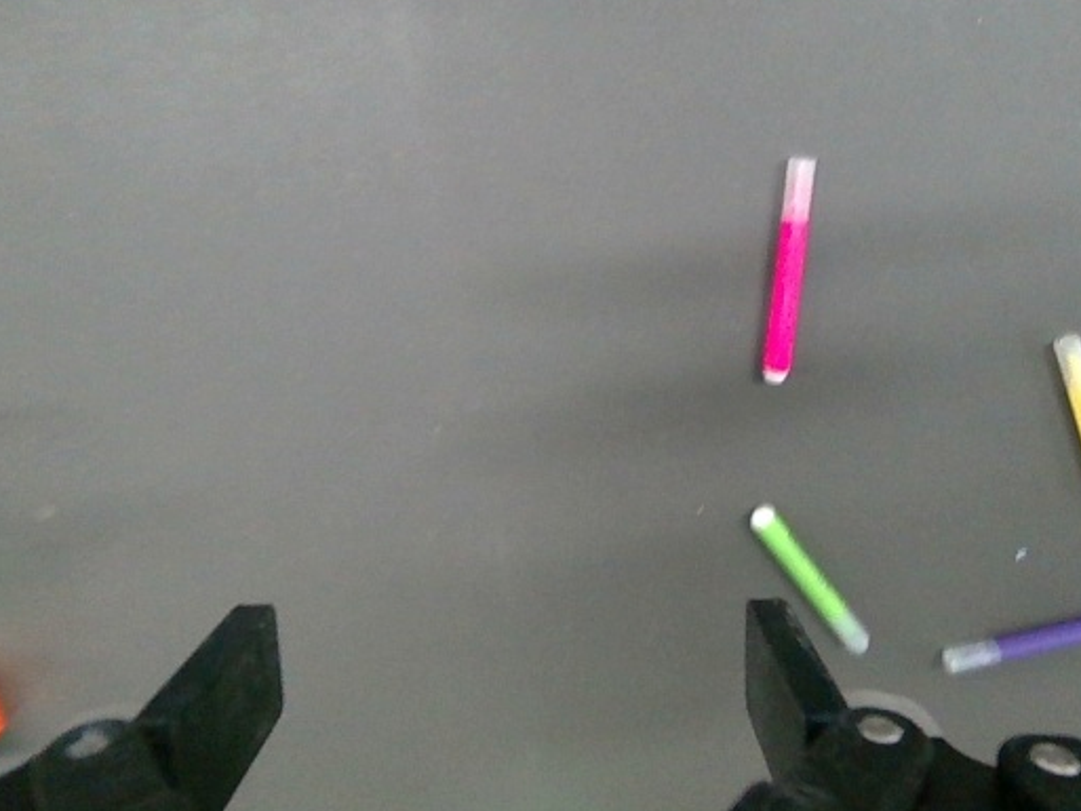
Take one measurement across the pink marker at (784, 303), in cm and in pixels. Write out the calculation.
Physical size ≈ 13.3 cm
Endpoints: (774, 384), (803, 159)
Size in pixels = √((803 − 774)² + (384 − 159)²) = 227 px
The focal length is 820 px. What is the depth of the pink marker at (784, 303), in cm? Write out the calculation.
Depth = focal length × physical size / size in pixels = 820 × 13.3 / 227 = 48.0 cm
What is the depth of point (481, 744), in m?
0.563
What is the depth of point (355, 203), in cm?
45.2
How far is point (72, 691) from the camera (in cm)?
52.4
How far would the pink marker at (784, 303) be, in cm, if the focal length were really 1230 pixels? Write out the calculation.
Depth = focal length × physical size / size in pixels = 1230 × 13.3 / 227 = 72.1 cm
